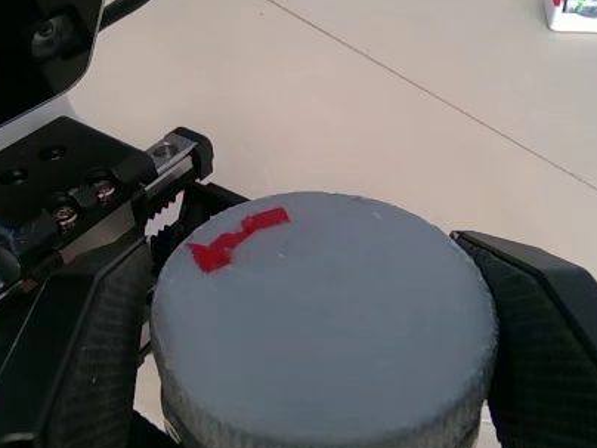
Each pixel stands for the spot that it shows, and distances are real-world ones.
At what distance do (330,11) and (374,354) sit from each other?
1.579 feet

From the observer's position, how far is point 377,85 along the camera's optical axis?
42.0 cm

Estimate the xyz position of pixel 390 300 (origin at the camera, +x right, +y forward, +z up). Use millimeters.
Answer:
(13, 84, -11)

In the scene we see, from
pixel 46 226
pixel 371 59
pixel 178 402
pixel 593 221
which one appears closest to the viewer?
pixel 178 402

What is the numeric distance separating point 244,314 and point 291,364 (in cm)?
1.0

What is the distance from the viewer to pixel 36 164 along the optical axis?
0.394 feet

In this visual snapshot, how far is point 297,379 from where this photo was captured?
0.244 feet

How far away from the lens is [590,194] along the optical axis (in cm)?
32.7

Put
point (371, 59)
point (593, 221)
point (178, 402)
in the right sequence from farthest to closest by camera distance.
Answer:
point (371, 59), point (593, 221), point (178, 402)

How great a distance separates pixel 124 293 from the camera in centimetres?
8.5

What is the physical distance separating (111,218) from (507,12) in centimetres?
46.3

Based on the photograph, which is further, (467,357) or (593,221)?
(593,221)

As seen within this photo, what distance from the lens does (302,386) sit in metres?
0.074

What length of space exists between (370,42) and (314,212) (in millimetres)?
401

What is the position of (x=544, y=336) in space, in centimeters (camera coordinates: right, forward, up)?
(3.1, 7.5, -1.4)

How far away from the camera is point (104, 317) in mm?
75

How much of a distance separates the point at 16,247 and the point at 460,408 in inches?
3.22

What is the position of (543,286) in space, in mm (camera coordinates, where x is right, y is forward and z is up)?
(32, 78, -8)

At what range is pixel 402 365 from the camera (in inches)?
3.01

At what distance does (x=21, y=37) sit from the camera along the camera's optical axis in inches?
3.63

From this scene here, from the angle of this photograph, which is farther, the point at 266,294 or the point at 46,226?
the point at 46,226

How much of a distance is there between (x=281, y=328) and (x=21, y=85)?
0.215ft

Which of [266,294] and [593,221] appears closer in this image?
[266,294]
